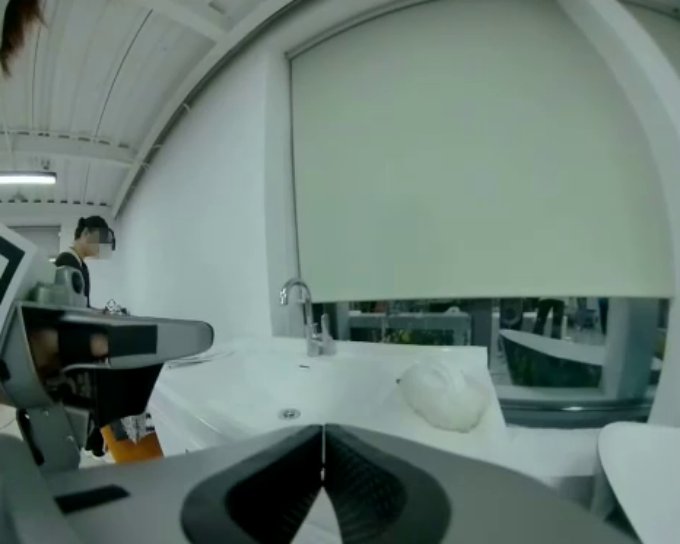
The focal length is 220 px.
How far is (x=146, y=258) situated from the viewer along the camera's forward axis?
5.703ft

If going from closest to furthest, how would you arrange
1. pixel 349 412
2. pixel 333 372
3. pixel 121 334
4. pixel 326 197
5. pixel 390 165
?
pixel 121 334
pixel 349 412
pixel 333 372
pixel 390 165
pixel 326 197

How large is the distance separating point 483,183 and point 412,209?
0.27 metres

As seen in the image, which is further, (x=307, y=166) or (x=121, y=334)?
(x=307, y=166)

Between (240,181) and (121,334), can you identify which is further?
(240,181)

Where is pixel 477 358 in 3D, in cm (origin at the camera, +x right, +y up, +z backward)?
(35.3, -20.5, -48.2)

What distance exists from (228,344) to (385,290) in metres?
0.71

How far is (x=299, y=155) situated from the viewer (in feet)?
3.50

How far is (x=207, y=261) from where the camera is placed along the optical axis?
112.6cm

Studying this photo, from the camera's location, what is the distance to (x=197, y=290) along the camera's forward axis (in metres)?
1.19

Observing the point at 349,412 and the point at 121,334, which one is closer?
the point at 121,334

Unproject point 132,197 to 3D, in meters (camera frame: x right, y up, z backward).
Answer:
(-2.778, 1.143, -2.274)

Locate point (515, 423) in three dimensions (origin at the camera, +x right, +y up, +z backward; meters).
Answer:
(0.721, -0.567, -0.620)

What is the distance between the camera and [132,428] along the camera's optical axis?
23.00 inches

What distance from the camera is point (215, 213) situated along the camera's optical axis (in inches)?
43.66

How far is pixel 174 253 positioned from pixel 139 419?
1138 millimetres

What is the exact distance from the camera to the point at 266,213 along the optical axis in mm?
927

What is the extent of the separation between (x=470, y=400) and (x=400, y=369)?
257 millimetres

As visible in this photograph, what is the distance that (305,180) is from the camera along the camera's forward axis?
104.2 centimetres

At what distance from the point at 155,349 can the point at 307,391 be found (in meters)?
0.57

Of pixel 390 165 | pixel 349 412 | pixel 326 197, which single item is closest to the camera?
pixel 349 412

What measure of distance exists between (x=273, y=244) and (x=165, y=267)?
1.20 metres

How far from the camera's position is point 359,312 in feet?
4.78
